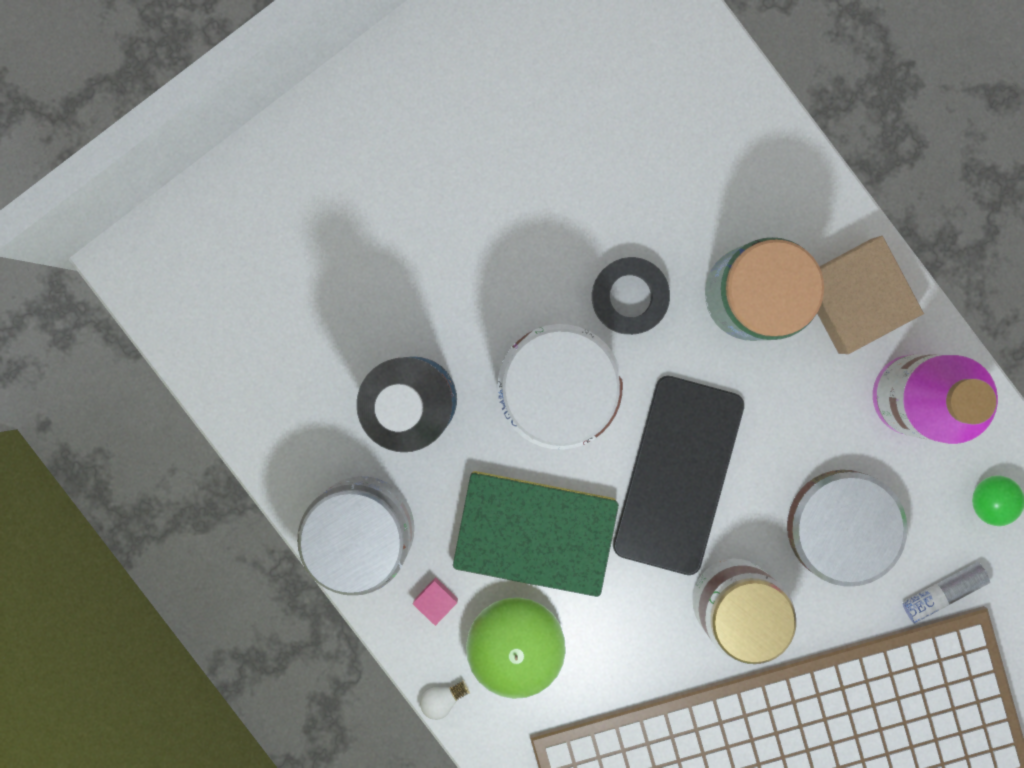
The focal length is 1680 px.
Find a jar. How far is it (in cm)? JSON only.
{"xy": [764, 290], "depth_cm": 115.3}
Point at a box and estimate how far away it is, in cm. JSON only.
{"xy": [865, 296], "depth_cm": 123.3}
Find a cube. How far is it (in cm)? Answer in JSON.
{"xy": [435, 601], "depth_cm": 125.2}
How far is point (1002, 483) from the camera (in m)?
1.245
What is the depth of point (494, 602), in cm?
124.6
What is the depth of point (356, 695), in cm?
199.6
